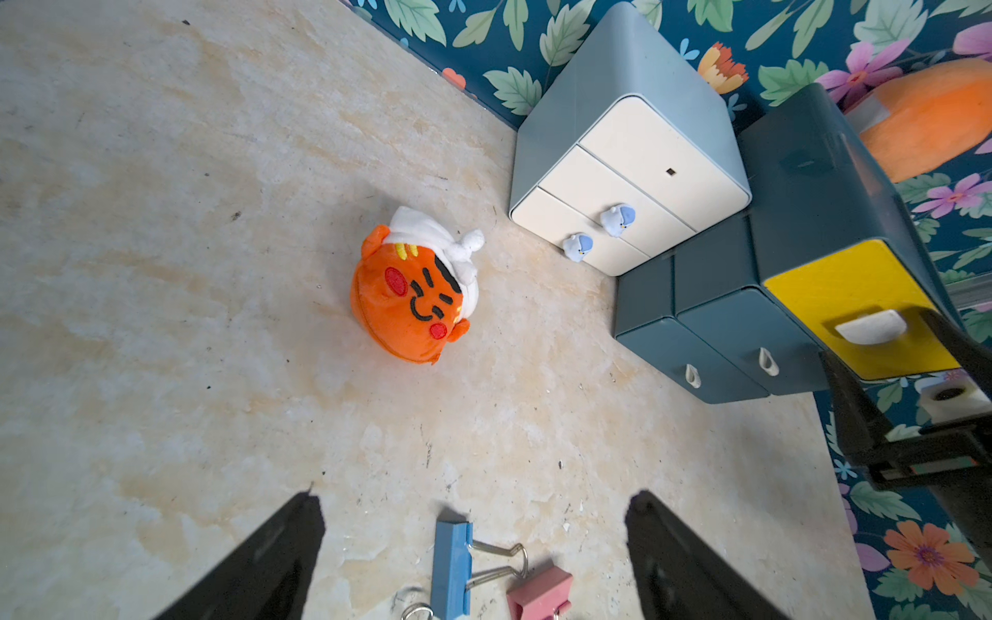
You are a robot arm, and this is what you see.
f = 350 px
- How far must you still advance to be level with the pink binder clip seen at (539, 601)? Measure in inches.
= 2.9
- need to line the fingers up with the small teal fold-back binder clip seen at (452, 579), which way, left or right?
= left
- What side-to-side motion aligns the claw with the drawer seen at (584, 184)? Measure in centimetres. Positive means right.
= +9.9
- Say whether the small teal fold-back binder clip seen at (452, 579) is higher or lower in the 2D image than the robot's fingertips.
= lower
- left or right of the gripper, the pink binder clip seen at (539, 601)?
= right
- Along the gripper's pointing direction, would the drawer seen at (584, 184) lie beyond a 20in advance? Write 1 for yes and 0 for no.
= 0
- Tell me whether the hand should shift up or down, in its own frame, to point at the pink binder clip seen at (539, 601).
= down
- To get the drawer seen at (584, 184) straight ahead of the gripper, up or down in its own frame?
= up
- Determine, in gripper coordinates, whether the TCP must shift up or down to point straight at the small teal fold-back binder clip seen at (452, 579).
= down
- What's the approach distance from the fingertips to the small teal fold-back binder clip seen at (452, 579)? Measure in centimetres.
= 6.8
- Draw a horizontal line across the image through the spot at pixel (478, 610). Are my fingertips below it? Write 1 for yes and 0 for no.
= 0
